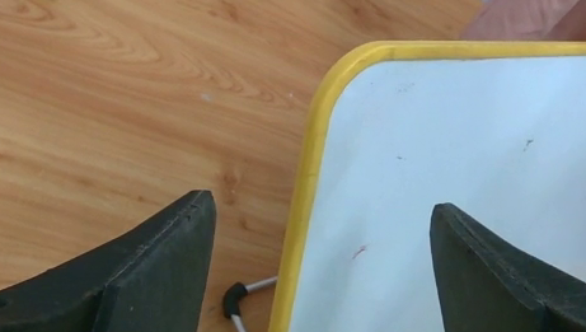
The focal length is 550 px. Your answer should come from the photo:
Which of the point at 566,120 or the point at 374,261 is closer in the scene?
the point at 374,261

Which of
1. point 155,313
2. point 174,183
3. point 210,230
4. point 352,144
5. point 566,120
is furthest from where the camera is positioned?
point 174,183

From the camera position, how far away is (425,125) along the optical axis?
207 millimetres

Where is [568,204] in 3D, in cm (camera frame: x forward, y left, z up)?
(31.8, -16.4, -2.3)

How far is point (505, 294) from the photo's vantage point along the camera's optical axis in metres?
0.09

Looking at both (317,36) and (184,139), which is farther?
(317,36)

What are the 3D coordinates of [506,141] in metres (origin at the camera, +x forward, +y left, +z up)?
(0.248, -0.099, 0.011)

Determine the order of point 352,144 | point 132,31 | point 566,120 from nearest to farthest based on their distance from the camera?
point 352,144 → point 566,120 → point 132,31

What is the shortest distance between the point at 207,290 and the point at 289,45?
0.837ft

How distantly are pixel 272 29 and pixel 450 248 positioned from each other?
435mm

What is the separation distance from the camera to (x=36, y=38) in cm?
40.6

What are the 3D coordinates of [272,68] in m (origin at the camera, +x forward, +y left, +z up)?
(0.503, 0.018, 0.090)

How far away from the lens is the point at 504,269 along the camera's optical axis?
0.09 metres

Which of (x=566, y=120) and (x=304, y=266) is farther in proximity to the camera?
(x=566, y=120)

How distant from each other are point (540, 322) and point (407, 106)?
13.1 centimetres

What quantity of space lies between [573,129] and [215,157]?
0.842ft

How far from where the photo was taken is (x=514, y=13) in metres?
0.40

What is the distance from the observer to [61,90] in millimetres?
396

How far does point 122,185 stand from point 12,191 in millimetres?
67

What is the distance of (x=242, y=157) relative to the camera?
441mm

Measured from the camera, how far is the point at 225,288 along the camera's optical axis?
1.266 ft

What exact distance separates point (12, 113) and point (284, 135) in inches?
8.07

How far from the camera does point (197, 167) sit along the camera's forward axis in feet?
1.38
